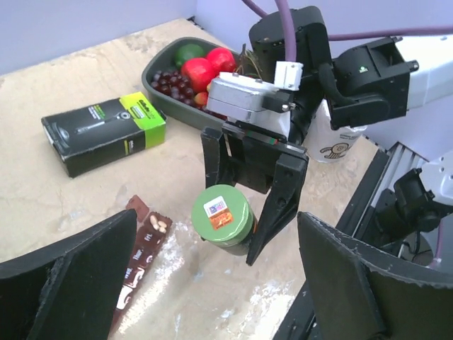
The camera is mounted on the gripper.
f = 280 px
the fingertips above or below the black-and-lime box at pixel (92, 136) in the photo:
below
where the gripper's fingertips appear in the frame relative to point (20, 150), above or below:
below
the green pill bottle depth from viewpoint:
225 millimetres
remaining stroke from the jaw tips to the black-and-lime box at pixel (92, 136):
269 millimetres
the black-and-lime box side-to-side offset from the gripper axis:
left by 221 millimetres
